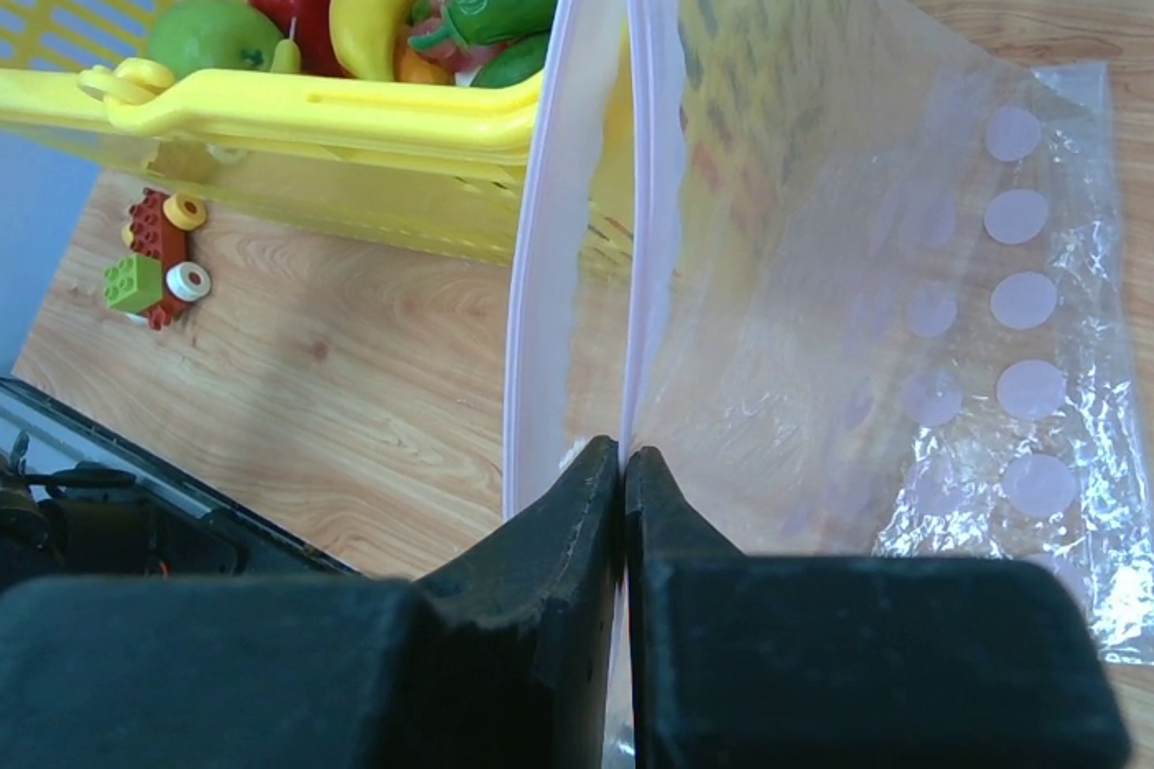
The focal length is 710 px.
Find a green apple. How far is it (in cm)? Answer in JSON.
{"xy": [209, 35], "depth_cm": 39.9}
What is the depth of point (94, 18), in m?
0.402
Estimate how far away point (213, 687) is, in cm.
3.0
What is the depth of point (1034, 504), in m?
0.298
